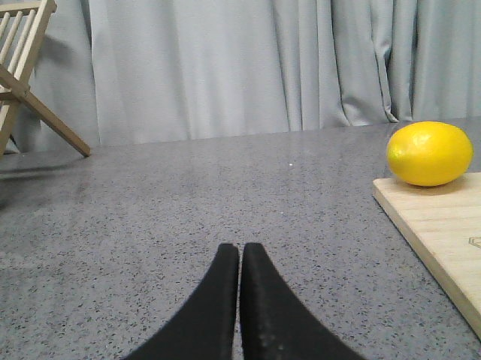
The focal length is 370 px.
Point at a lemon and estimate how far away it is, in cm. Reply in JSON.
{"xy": [428, 153], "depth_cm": 33.8}
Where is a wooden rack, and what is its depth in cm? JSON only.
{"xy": [26, 68], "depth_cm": 53.2}
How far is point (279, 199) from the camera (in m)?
0.42
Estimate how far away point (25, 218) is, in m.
0.44
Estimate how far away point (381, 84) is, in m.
0.68
